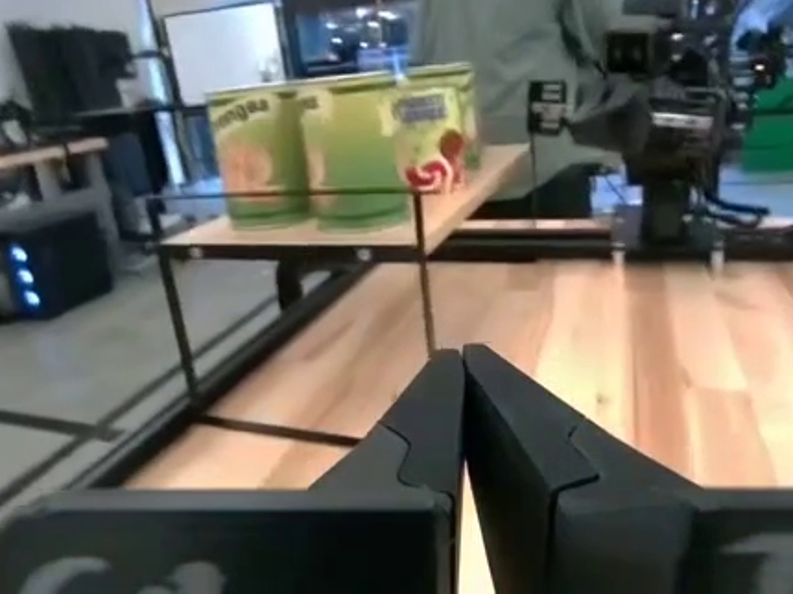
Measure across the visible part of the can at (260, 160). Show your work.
Real size ≈ 9.6 cm
Edges: (250, 86), (270, 227)
Size in the image = √((270 - 250)² + (227 - 86)²) = 142 px
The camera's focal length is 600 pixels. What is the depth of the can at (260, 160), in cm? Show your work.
Distance = focal length · real size / size in the image = 600 · 9.6 / 142 = 40.6 cm
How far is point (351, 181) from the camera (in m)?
0.390
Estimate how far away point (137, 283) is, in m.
3.524
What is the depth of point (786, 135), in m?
3.366
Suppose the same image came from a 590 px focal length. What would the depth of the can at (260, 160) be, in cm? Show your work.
Distance = focal length · real size / size in the image = 590 · 9.6 / 142 = 39.9 cm
